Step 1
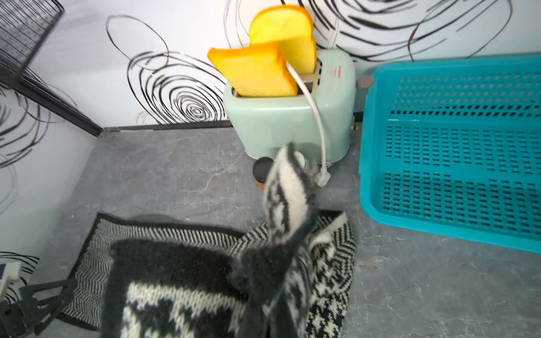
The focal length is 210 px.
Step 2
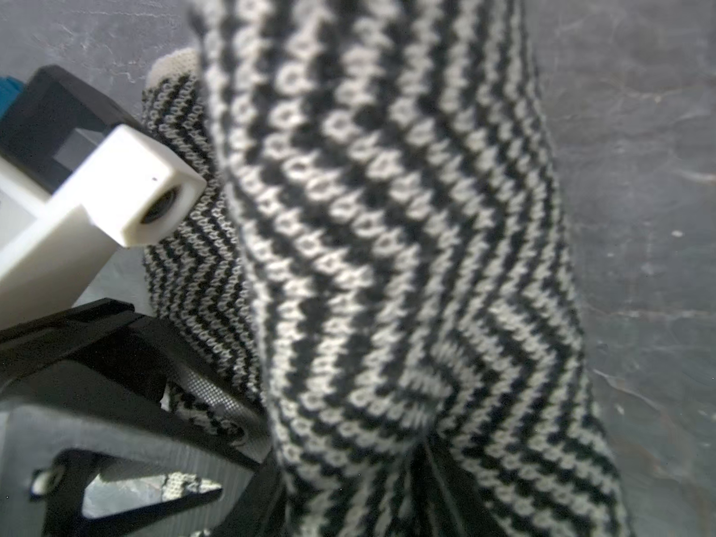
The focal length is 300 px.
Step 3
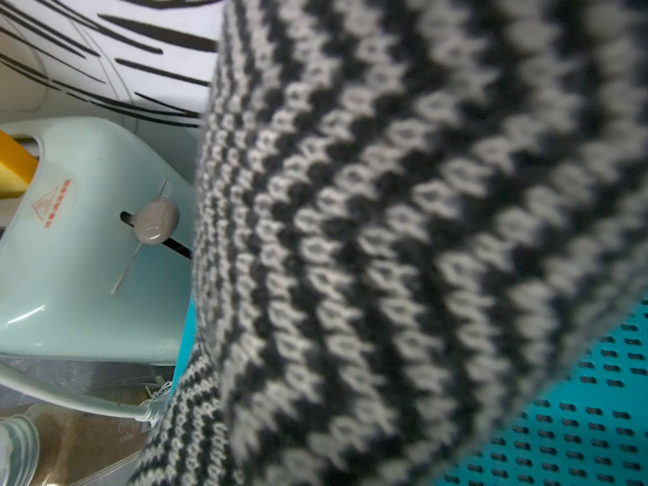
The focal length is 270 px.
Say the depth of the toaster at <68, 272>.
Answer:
About 4.8 in from the camera.
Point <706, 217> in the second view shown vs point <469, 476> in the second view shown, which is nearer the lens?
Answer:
Going with point <469, 476> in the second view shown.
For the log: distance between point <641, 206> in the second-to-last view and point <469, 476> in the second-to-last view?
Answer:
About 4.7 in apart.
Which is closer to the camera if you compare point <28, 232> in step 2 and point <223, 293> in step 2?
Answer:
Pretty sure it's point <28, 232> in step 2.
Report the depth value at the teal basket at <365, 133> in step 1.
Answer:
Depth: 13.2 in.
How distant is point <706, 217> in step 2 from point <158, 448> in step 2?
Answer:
Approximately 8.2 in.
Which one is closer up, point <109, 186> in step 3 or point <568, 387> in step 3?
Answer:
Point <109, 186> in step 3 is closest.
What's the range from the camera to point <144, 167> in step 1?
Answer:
Looks like 23.0 in.
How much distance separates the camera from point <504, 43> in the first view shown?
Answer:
About 13.4 in.
